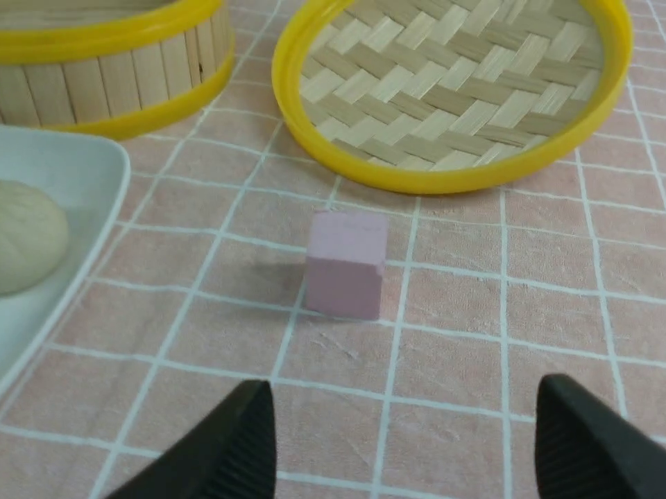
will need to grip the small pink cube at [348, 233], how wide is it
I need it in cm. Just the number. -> 3.4
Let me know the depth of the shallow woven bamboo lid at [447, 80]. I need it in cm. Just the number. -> 41.8
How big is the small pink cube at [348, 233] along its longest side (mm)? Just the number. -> 48
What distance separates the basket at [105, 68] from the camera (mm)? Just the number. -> 352
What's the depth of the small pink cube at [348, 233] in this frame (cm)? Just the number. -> 27.9
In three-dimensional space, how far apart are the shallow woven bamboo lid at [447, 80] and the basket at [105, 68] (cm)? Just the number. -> 20.8
